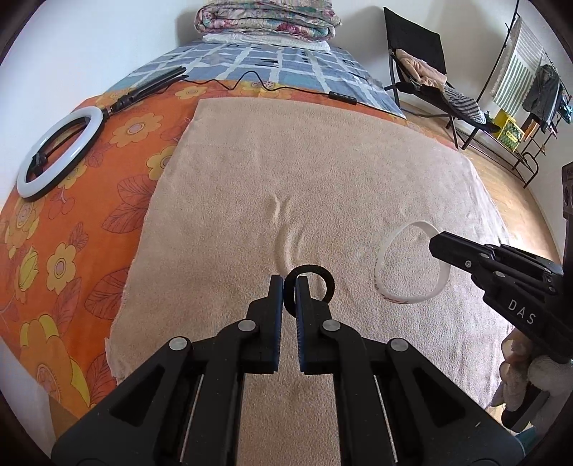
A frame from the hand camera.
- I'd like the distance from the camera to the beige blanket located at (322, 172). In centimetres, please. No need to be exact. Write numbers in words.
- twenty-seven centimetres
